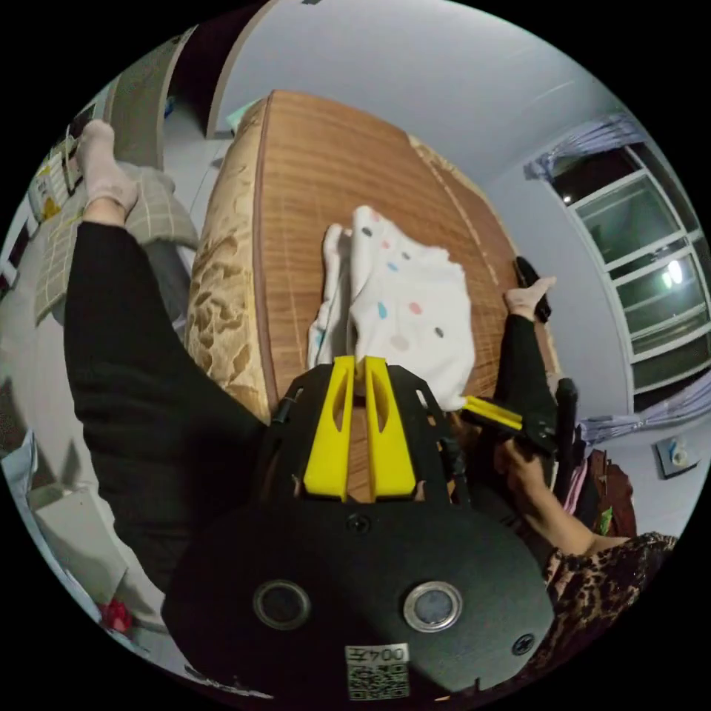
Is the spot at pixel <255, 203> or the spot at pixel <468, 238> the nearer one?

The spot at pixel <255, 203> is the nearer one.

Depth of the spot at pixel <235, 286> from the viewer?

Maybe 27.0 centimeters.

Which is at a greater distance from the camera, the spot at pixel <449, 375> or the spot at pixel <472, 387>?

The spot at pixel <472, 387> is further.

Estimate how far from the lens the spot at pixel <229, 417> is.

Roughly 20.9 centimeters.

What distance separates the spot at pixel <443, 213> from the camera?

That's 68.7 centimeters.

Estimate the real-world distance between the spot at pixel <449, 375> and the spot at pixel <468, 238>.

It's about 75.8 centimeters.

